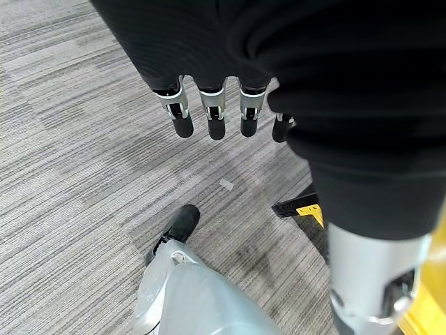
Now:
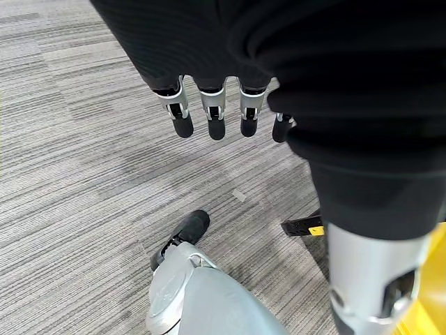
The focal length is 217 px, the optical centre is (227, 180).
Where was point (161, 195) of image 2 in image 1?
[147, 195]
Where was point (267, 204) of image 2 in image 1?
[256, 189]
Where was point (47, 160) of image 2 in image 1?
[26, 175]
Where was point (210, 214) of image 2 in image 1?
[199, 207]
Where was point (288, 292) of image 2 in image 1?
[283, 270]
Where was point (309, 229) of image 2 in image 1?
[297, 209]
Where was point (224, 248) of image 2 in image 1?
[217, 238]
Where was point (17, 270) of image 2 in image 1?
[15, 285]
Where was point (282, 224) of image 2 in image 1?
[272, 207]
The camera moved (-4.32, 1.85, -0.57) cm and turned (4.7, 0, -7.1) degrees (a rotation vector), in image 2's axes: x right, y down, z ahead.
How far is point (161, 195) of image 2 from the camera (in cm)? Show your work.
In image 1: (147, 195)
Lens distortion: small
Without the rotation = (147, 195) rotated by (-4.7, 0, 7.1) degrees = (144, 203)
Shift in x = 144 - 161 = -17 px
Pixels from centre = 144 - 227 = -83 px
Depth = (focal length * move right - pixels from centre * move ahead) / shift = (217 * (-4.32) - (-83) * (-0.57)) / (-17) = (-937.44 - 47.31) / (-17) = -984.75 / (-17) = 57.9 cm
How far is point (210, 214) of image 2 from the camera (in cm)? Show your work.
In image 1: (199, 207)
Lens distortion: small
Without the rotation = (199, 207) rotated by (-4.7, 0, 7.1) degrees = (194, 222)
Shift in x = 194 - 210 = -16 px
Pixels from centre = 194 - 227 = -33 px
Depth = (focal length * move right - pixels from centre * move ahead) / shift = (217 * (-4.32) - (-33) * (-0.57)) / (-16) = (-937.44 - 18.81) / (-16) = -956.25 / (-16) = 59.8 cm
